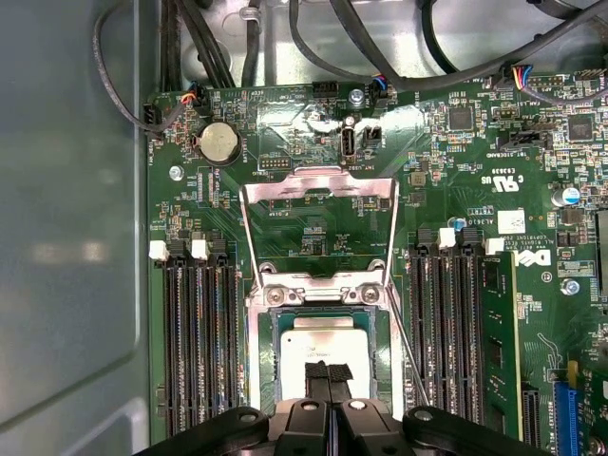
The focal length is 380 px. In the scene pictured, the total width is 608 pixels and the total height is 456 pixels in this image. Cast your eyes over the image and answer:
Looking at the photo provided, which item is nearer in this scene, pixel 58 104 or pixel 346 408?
pixel 346 408

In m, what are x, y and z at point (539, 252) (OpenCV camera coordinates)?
(0.116, 0.009, 0.183)

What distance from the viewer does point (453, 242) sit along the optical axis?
169 millimetres

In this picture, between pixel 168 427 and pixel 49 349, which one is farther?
pixel 168 427

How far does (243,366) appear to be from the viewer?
18.9 cm

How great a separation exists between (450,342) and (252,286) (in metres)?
0.101

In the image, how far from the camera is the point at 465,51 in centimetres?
20.3

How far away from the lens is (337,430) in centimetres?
11.3

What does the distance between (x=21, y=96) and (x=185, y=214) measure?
8.8cm

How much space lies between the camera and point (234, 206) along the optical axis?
0.194 meters

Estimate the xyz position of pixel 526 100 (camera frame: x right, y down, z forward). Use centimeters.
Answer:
(11.2, -6.7, 18.7)

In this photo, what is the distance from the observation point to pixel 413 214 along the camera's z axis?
0.188 m

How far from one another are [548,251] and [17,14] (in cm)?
23.5

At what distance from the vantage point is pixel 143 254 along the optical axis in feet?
0.630

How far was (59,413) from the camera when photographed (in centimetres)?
13.2

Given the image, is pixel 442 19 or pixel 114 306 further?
pixel 442 19

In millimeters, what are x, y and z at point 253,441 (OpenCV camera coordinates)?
(-13, 54, 97)

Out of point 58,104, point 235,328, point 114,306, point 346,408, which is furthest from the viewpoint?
point 235,328

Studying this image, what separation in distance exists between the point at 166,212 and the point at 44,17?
94mm

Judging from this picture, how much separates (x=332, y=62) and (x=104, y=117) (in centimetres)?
12.1

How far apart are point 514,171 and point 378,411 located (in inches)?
5.50

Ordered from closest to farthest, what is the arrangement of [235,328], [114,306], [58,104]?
[58,104] → [114,306] → [235,328]

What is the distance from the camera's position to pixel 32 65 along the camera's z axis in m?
0.124
